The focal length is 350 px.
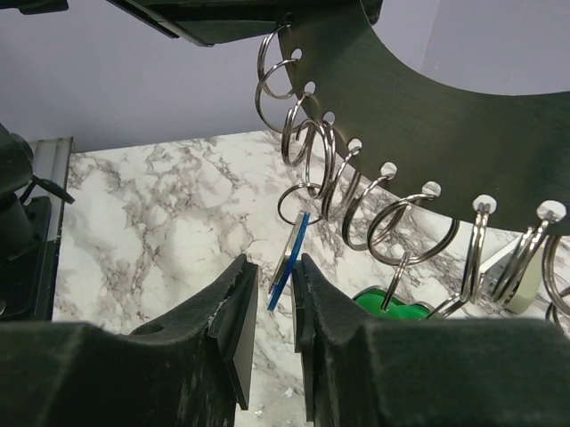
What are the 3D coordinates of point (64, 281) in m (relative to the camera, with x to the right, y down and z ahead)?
(-0.228, 0.067, 0.352)

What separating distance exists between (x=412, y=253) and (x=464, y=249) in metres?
0.069

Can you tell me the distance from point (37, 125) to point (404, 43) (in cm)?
72.9

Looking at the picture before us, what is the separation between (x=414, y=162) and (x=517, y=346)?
2.21 inches

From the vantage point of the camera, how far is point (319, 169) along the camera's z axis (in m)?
0.557

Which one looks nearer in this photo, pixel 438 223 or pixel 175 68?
pixel 438 223

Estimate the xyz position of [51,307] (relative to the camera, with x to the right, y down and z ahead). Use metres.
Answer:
(-0.225, 0.087, 0.329)

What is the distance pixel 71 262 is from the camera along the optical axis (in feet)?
1.224

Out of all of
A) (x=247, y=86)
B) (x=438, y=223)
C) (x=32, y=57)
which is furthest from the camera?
(x=247, y=86)

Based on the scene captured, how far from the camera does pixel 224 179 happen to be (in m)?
0.526

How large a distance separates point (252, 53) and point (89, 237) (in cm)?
43.0

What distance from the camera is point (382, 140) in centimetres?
8.5

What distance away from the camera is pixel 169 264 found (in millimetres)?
380

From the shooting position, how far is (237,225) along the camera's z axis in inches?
17.30

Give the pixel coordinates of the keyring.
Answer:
(427, 133)

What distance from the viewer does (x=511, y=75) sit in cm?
62.4

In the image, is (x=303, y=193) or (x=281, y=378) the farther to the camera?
(x=303, y=193)

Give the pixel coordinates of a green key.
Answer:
(401, 298)

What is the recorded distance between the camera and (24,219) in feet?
1.188

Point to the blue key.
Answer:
[287,262]
